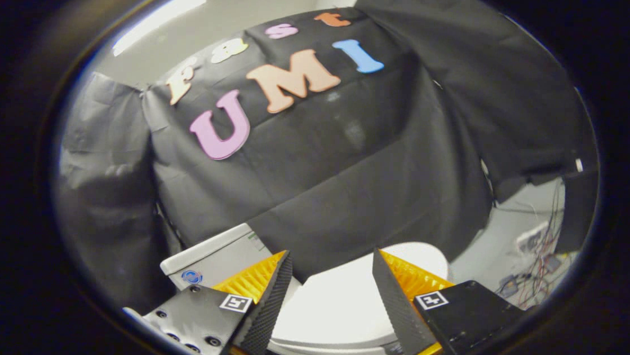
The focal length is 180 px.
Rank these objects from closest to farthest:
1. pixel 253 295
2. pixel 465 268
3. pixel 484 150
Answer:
pixel 253 295 → pixel 465 268 → pixel 484 150

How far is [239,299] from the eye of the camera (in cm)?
6.4

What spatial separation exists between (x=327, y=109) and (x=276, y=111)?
20.4cm

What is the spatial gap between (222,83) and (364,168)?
785mm

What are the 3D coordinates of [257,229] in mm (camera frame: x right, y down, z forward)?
(-239, 240, 706)

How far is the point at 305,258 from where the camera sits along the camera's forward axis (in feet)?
2.238

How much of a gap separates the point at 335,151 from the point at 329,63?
46.9 centimetres

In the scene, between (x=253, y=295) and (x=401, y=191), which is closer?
(x=253, y=295)

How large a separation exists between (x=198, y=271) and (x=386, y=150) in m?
0.776

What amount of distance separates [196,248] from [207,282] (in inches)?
3.84

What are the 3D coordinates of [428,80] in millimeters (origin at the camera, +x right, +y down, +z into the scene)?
(555, -578, 679)

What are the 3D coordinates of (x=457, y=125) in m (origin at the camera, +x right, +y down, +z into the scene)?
(0.680, -0.301, 0.662)

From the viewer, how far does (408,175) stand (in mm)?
685

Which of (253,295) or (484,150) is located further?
(484,150)

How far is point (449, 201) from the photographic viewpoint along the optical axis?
0.648 metres

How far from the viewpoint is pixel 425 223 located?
661mm

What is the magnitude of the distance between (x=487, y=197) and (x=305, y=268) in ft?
3.205

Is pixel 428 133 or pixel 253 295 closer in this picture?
pixel 253 295

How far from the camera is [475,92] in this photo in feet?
1.709

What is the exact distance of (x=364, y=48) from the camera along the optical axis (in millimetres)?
666

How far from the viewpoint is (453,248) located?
2.024 feet

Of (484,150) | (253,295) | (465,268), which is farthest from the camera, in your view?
(484,150)

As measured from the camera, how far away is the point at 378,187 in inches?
27.14
